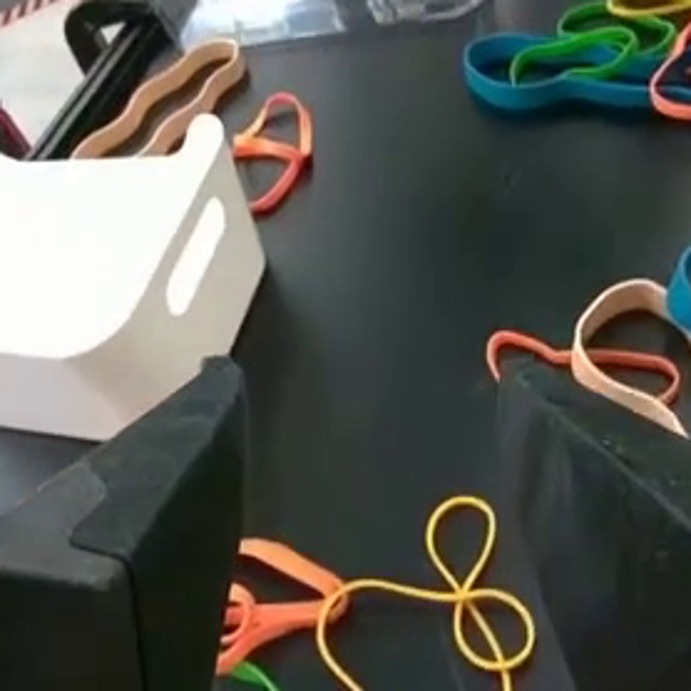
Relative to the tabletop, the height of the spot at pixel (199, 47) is 0.019 meters.
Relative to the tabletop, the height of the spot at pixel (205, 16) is 0.030 meters.
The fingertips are 0.187 meters off the tabletop.
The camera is 0.276 meters above the tabletop.
